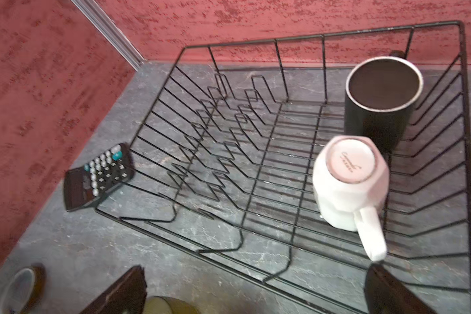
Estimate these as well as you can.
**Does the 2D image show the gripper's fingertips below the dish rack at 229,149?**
Yes.

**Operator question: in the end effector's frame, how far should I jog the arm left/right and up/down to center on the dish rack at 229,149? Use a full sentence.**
The gripper should go 39 millimeters to the left and 115 millimeters down.

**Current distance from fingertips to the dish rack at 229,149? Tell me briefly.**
My estimate: 364 millimeters.

